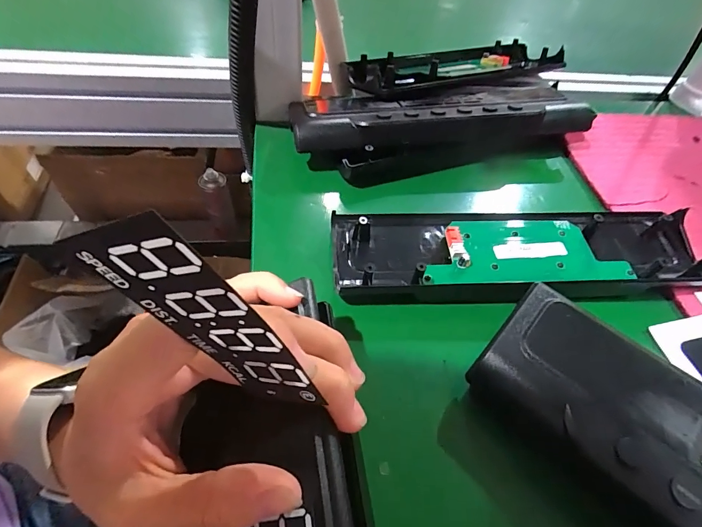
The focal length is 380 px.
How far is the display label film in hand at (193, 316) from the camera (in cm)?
10.2
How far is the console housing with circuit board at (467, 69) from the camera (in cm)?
37.2
